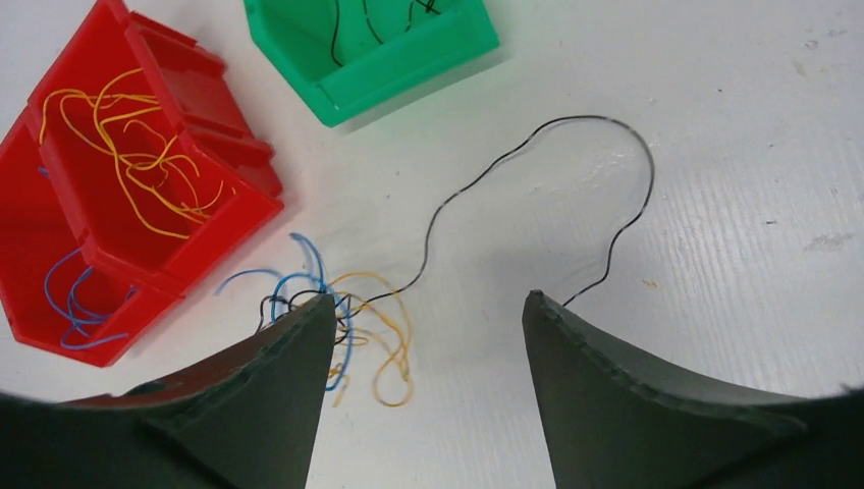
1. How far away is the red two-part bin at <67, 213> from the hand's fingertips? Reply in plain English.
It's 31.0 centimetres.
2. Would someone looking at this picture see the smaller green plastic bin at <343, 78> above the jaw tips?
Yes.
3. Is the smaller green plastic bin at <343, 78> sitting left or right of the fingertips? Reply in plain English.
Going by the photo, left.
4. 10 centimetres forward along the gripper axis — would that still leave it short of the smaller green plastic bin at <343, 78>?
Yes
